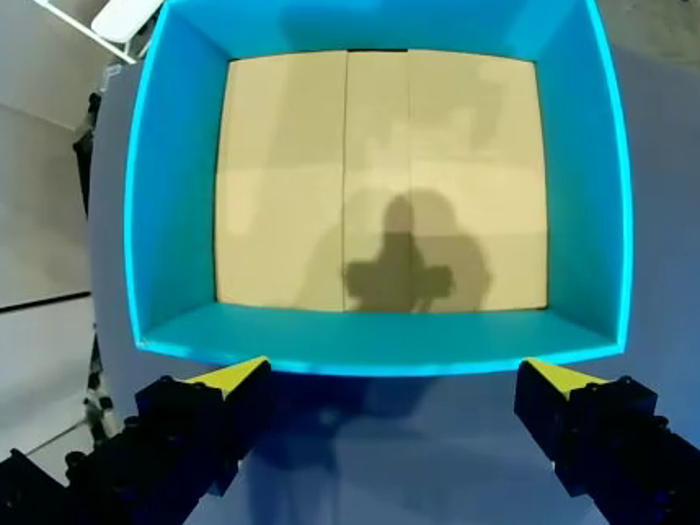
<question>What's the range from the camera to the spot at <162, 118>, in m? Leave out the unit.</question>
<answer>0.250</answer>
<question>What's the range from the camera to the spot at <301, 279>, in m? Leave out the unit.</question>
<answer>0.350</answer>
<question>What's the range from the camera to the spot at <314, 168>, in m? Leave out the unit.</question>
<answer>0.339</answer>
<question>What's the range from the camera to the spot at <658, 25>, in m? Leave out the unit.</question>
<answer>0.848</answer>
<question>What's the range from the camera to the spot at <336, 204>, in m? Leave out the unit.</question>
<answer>0.340</answer>
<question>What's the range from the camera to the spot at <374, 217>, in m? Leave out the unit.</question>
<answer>0.336</answer>
